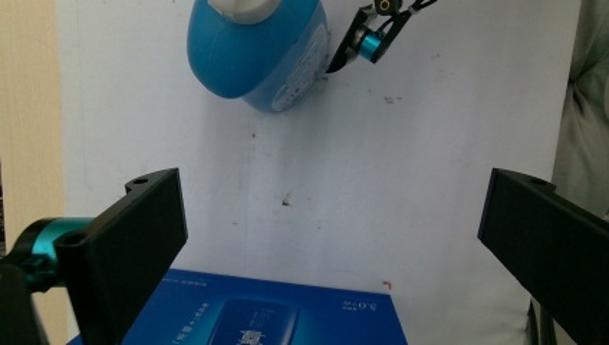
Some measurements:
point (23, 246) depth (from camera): 6.9 cm
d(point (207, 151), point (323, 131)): 12.1 cm
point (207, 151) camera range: 32.0 cm
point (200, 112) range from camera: 31.5 cm
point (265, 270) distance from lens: 33.1 cm
